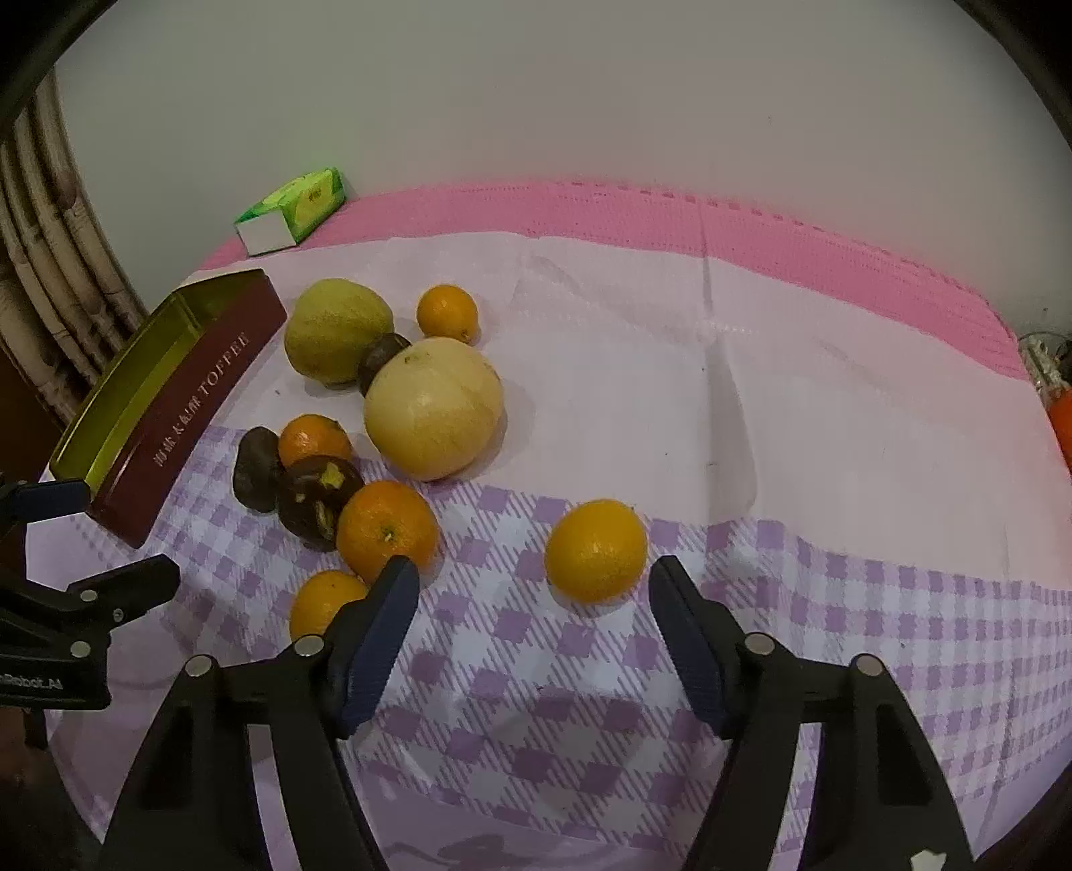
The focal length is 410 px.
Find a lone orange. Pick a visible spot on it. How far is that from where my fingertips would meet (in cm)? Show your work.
Where the fingertips would meet: at (537, 568), depth ≈ 12.9 cm
Lone orange: at (595, 549), depth ≈ 13.4 cm
Ahead = object depth - fingertip depth = 13.4 - 12.9 = 0.5 cm
Right of the fingertips ≈ 2.0 cm
Down from the fingertips ≈ -0.5 cm
Distance = √(ahead² + right² + down²) = √(0.5² + 2.0² + (-0.5)²) = 2.1 cm
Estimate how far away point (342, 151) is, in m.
0.394
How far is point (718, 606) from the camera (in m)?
0.084
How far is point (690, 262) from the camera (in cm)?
28.9
